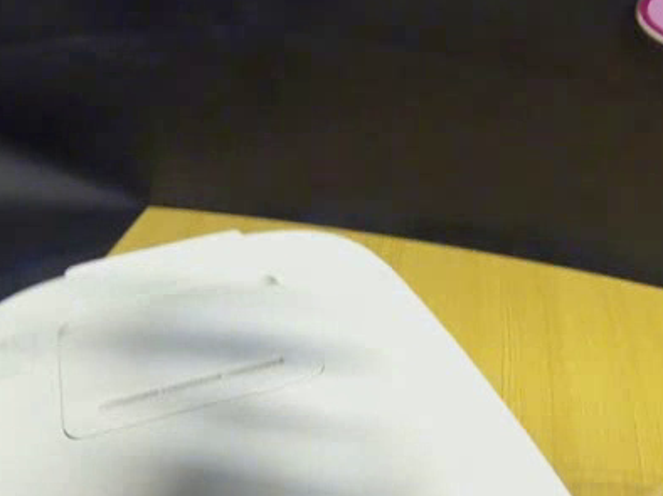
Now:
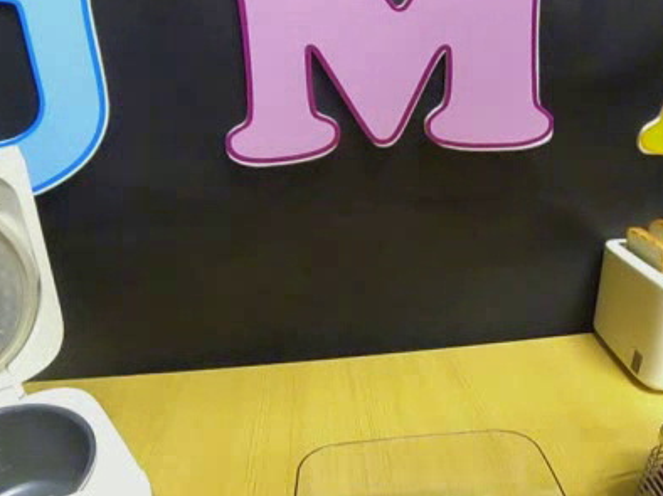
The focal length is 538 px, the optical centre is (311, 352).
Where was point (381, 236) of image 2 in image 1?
out of view
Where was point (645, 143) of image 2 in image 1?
out of view
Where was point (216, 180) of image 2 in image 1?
[600, 36]
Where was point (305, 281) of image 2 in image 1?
[633, 194]
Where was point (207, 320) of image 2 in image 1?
[490, 204]
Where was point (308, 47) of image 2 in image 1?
out of view
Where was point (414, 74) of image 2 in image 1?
out of view
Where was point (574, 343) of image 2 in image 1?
out of view
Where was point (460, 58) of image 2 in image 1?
out of view
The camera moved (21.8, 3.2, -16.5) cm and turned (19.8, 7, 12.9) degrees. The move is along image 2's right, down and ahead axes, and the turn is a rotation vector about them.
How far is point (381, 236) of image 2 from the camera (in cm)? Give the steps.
In image 1: out of view, so can't triangulate
Depth by eye ~ 60.7 cm
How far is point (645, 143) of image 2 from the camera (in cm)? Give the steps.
In image 1: out of view, so can't triangulate
Depth by eye ~ 52.1 cm
